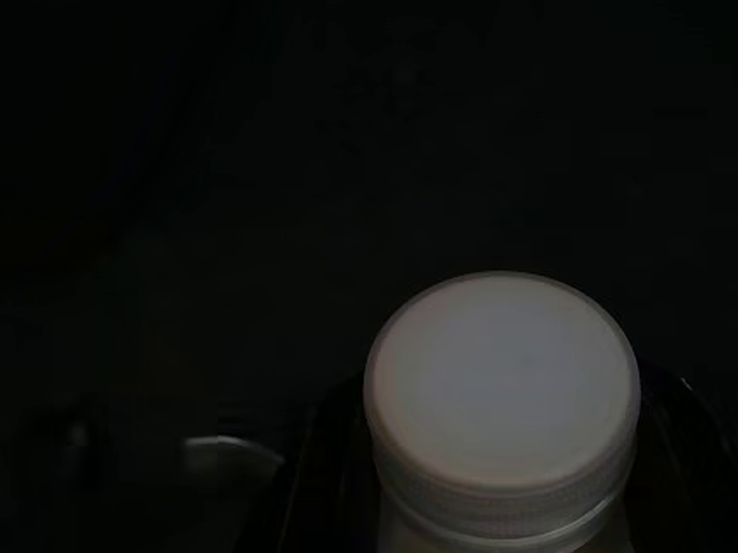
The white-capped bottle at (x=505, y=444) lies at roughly 7.4cm from the camera.
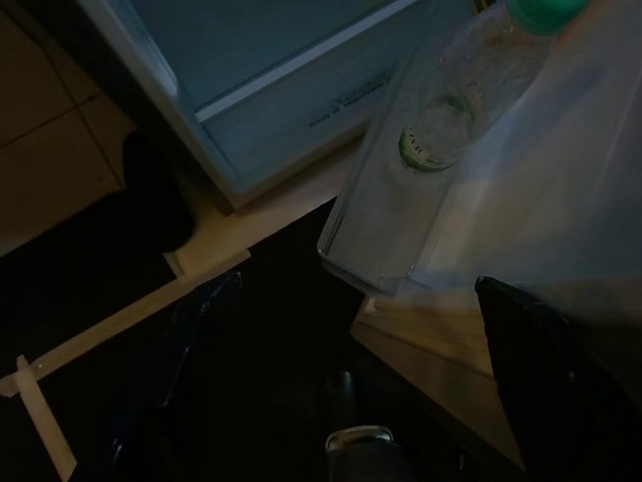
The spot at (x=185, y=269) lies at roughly 64.6cm from the camera.
